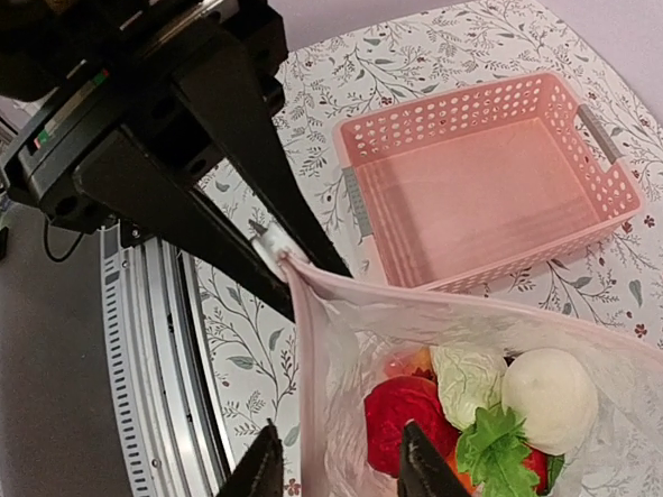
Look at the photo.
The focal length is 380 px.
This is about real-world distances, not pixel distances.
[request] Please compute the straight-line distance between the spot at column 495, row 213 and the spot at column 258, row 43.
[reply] Just about 0.368 metres.
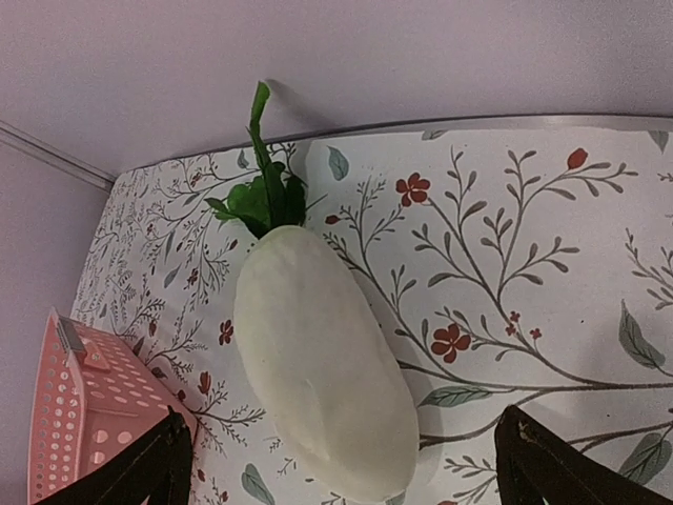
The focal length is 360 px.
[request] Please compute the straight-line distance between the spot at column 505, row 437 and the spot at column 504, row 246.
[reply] Just about 0.076 metres.
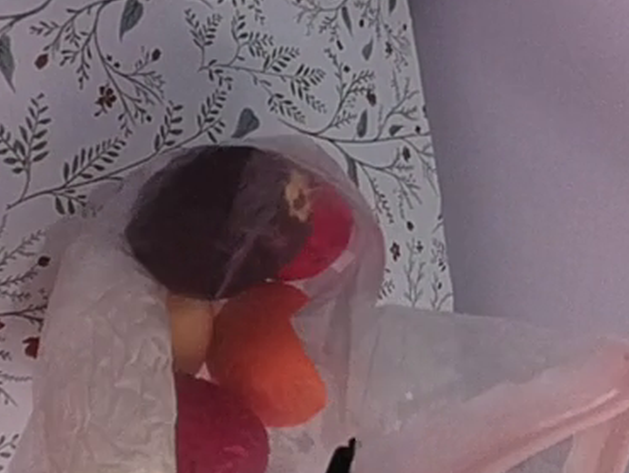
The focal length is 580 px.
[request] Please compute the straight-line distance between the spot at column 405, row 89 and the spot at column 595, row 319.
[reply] Just about 0.334 metres.
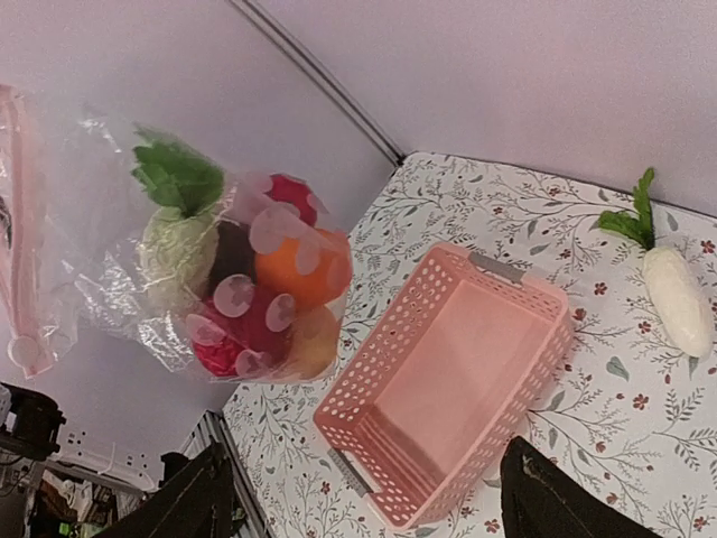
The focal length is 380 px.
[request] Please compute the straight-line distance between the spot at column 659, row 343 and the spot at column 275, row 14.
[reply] Just about 0.763 metres.
